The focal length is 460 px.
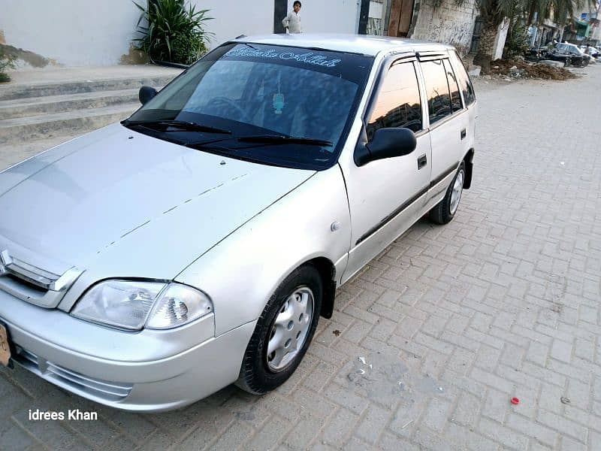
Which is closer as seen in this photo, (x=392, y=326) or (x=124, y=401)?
(x=124, y=401)

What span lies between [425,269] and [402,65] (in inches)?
66.9

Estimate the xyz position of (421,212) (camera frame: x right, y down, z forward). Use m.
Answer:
(1.05, -0.11, 4.00)

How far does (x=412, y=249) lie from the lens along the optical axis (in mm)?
4305

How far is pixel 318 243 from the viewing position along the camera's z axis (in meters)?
2.38

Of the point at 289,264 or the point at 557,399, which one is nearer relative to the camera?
the point at 289,264

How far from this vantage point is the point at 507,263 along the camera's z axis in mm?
4160

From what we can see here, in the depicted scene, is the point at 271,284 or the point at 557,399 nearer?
the point at 271,284

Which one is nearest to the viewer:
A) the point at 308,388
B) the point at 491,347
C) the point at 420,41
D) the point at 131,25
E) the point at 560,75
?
the point at 308,388

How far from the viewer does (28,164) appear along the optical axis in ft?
8.94

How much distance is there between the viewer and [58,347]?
1.82m

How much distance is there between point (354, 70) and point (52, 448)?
2.64 metres

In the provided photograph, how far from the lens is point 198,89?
10.7 ft

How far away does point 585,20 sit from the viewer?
195 ft

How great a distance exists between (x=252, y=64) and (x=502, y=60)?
2500 cm

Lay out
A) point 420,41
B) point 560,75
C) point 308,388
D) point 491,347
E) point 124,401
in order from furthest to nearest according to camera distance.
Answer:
point 560,75
point 420,41
point 491,347
point 308,388
point 124,401

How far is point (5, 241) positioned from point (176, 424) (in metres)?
1.17

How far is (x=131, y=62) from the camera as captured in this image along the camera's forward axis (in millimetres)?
9094

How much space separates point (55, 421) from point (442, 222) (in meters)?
3.84

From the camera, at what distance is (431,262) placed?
409 cm

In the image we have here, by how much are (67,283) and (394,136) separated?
1.85 metres

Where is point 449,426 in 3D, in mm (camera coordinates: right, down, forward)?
(771, 1040, 2387)

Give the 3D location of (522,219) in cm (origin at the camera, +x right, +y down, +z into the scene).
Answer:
(248, -6, 516)
